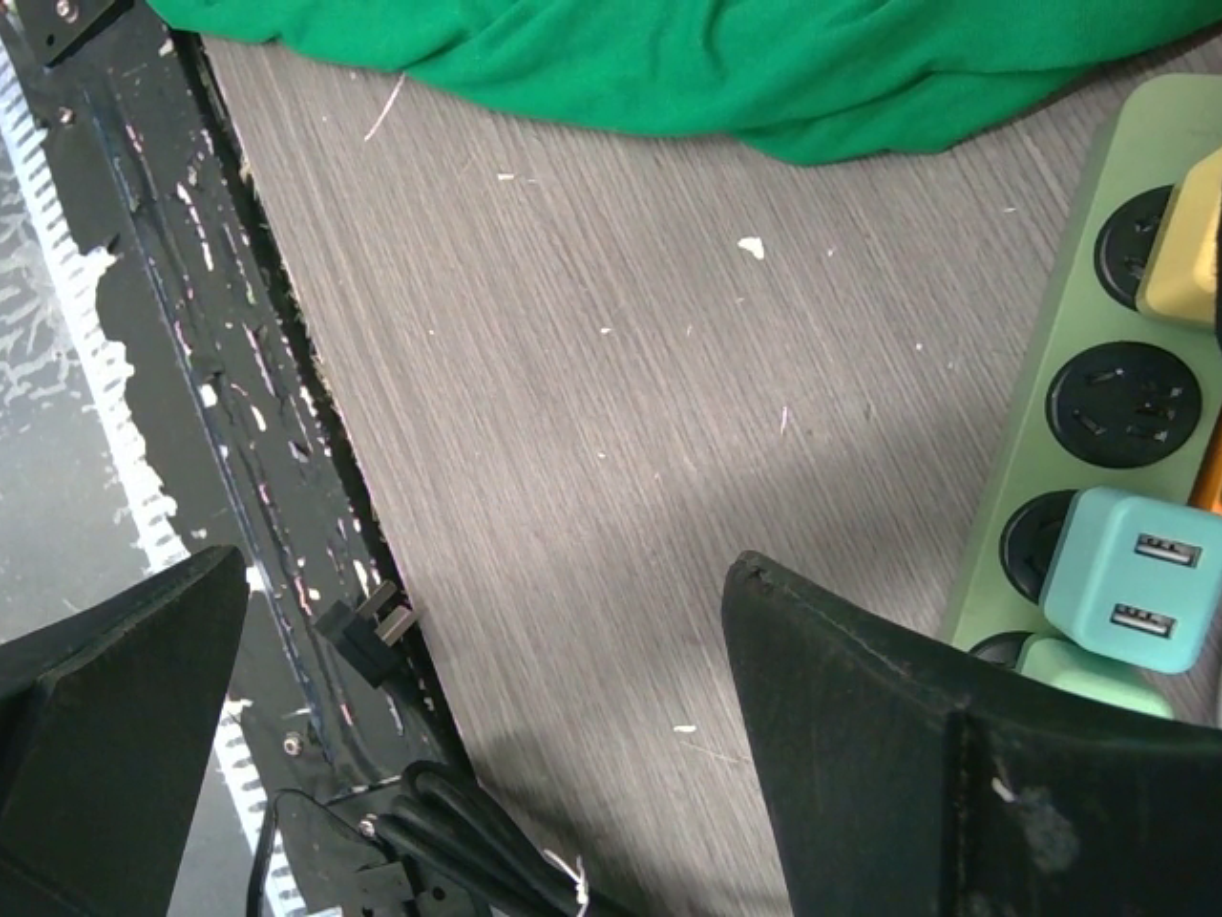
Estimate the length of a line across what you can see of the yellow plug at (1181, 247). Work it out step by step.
True span: about 3.9 cm
Opposite edges: (1174, 319), (1190, 171)
Span in the image = sqrt((1190 - 1174)^2 + (319 - 171)^2) = 149 px
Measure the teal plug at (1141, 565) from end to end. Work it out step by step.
True span: about 3.9 cm
Opposite edges: (1111, 657), (1162, 503)
Span in the image = sqrt((1162 - 1111)^2 + (657 - 503)^2) = 162 px
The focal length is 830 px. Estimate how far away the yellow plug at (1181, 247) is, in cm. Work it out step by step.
Depth = focal length * true span / span in the image = 830 * 3.9 / 149 = 21.7 cm
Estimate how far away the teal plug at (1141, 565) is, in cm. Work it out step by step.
Depth = focal length * true span / span in the image = 830 * 3.9 / 162 = 20.0 cm
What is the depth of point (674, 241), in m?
0.315
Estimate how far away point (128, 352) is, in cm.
42.9
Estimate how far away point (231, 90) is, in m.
0.400
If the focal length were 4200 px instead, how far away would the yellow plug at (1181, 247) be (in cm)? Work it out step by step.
Depth = focal length * true span / span in the image = 4200 * 3.9 / 149 = 109.9 cm
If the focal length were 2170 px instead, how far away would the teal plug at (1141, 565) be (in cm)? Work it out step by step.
Depth = focal length * true span / span in the image = 2170 * 3.9 / 162 = 52.2 cm
